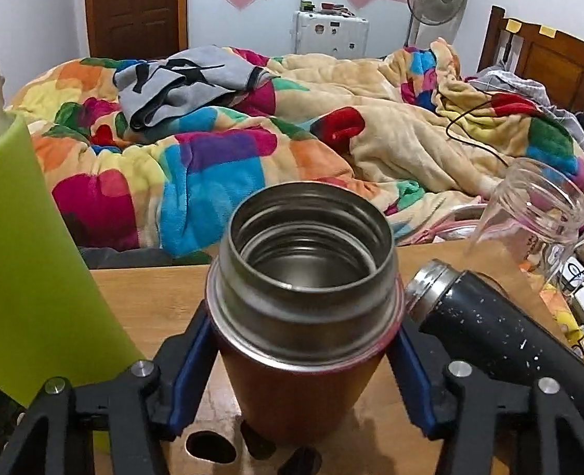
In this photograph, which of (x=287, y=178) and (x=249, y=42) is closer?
(x=287, y=178)

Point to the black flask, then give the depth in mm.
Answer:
(510, 342), 131 mm

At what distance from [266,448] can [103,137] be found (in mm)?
711

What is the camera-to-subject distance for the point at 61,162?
1.194 feet

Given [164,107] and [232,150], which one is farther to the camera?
[164,107]

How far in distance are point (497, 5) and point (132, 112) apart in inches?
66.78

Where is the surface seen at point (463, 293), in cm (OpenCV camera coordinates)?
(9.2, 3.1, 15.4)

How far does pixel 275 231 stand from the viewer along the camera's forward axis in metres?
0.103

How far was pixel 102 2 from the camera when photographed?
1683 mm

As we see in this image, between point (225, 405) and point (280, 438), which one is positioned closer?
point (280, 438)

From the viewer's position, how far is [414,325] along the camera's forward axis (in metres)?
0.095

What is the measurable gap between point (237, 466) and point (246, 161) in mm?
363

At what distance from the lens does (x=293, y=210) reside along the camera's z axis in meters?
0.101

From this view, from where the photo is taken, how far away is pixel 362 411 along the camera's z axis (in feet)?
0.536

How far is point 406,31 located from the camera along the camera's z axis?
176.8 centimetres

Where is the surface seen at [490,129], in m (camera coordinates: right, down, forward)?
(0.447, -0.240, 0.592)

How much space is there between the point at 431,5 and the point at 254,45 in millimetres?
1110

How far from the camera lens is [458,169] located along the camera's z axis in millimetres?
522
